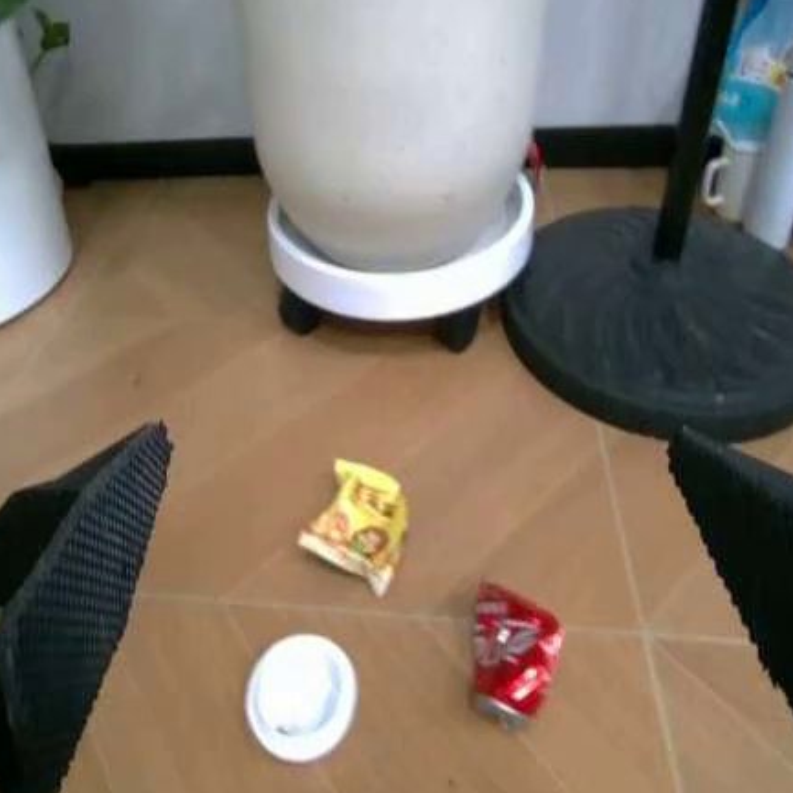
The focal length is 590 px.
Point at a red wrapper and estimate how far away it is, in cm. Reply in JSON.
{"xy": [513, 651], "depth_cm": 47.4}
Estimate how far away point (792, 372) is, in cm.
67.9
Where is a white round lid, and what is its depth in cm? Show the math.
Position in the image: (303, 693)
Endpoints: (244, 698), (358, 698)
Apparent size = 358 - 244 = 114 px
True size ≈ 9.7 cm
Distance = focal length · true size / apparent size = 590 · 9.7 / 114 = 50.2 cm
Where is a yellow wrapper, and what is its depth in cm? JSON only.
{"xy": [358, 521], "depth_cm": 61.8}
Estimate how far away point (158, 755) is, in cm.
49.9
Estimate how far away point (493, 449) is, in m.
0.698
